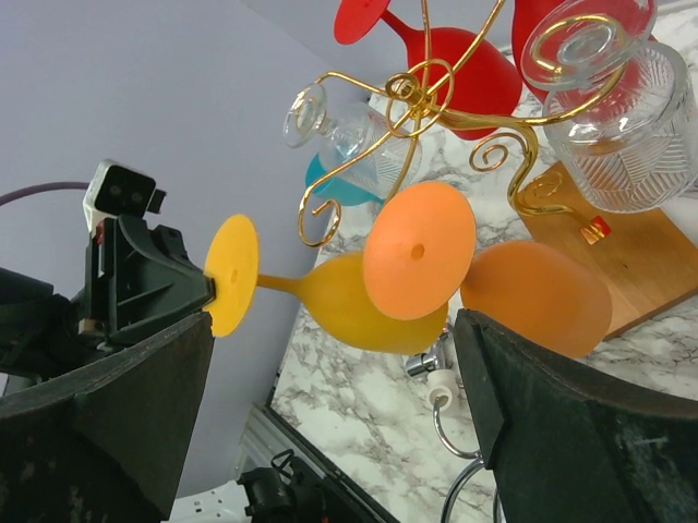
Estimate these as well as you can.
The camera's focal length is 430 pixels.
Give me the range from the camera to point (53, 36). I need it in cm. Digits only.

62.8

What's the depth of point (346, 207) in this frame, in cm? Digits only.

87.3

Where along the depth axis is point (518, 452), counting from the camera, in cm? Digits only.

9.6

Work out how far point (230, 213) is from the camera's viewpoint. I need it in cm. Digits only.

83.3

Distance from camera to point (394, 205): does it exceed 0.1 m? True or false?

true

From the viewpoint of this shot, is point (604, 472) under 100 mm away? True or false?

true

